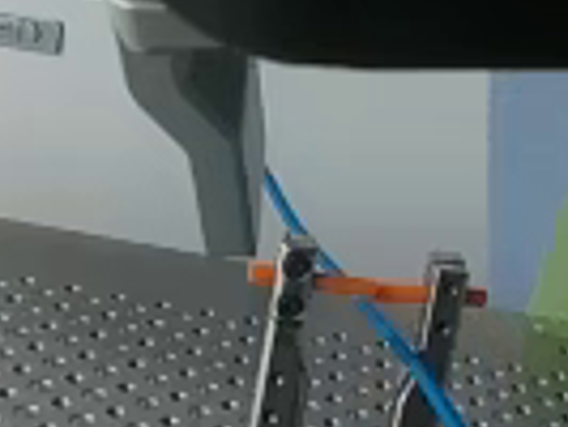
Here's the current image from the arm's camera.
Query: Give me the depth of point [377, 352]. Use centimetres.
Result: 57.0 centimeters.
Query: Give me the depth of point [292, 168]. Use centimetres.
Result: 109.4 centimeters.
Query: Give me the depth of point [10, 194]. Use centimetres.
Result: 112.4 centimeters.
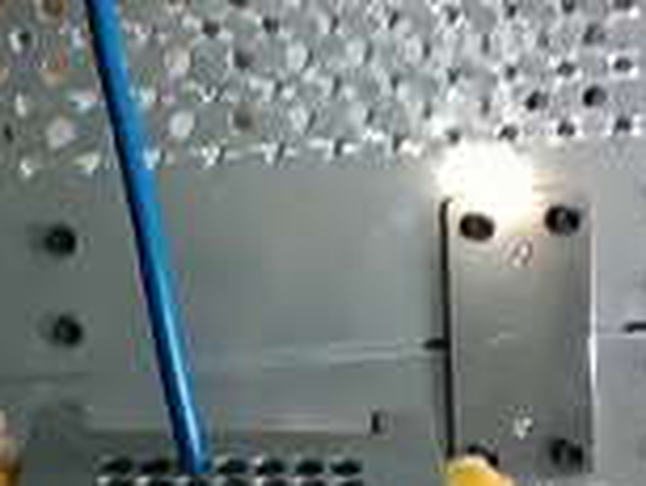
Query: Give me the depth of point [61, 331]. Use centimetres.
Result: 41.4 centimeters.
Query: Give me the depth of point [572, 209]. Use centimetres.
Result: 43.5 centimeters.
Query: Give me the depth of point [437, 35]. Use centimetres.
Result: 42.9 centimeters.
